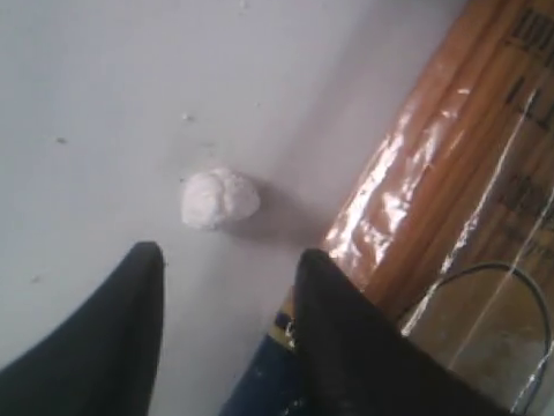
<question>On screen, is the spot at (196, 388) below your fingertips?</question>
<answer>Yes.</answer>
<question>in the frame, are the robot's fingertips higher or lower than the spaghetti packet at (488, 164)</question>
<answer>Lower.</answer>
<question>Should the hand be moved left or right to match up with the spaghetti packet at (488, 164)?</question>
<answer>Right.</answer>
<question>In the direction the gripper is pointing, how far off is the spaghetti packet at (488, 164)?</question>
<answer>Around 28 millimeters.</answer>
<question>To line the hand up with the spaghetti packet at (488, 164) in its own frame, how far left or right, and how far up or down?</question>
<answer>Right by 61 millimeters / up by 21 millimeters.</answer>
